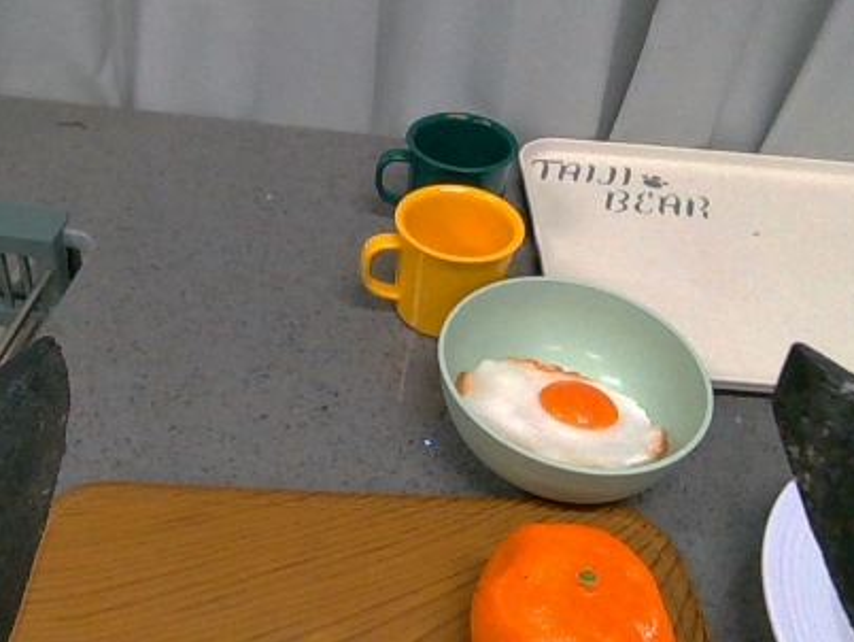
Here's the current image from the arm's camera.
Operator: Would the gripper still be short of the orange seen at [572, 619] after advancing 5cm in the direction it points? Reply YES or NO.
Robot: YES.
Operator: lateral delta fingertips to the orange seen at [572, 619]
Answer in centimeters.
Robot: Right 7.3cm.
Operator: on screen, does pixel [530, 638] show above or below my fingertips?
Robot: Below.
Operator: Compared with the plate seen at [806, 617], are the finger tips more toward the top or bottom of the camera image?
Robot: Top.
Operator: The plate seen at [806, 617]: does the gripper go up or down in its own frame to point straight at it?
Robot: Down.
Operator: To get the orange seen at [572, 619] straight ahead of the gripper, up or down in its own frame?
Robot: Down.
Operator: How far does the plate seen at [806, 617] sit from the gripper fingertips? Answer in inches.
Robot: 13.3in.
